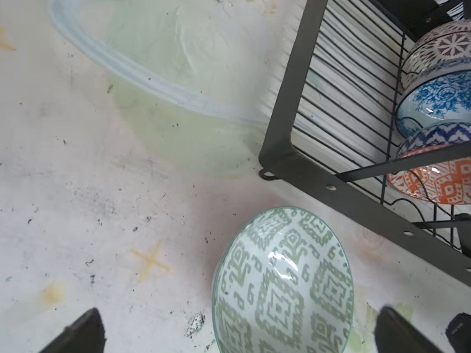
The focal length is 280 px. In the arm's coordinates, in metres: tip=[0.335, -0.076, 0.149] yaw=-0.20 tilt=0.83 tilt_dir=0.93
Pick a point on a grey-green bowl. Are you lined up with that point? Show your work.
Grey-green bowl: at (283, 302)
Where the gripper would land if lowered straight down: (162, 284)
Error right in the image ≈ 0.102 m
Error up in the image ≈ -0.018 m
Image right, in the arm's axes = (cos(yaw), sin(yaw)) = (cos(-0.20), sin(-0.20)) = (0.980, -0.199)
Image up, in the arm's axes = (-sin(yaw), cos(yaw)) = (0.199, 0.980)
Move = error right × image right + error up × image up = 0.102 × (0.980, -0.199) + (-0.018) × (0.199, 0.980) = (0.096, -0.038) m
Target = tip + move = (0.335, -0.076) + (0.096, -0.038) = (0.431, -0.114) m
Length of the move = √(0.096² + (-0.038)²) = 0.103 m
Lined up (within 0.02 m)? 0.103 ≥ 0.02, so no
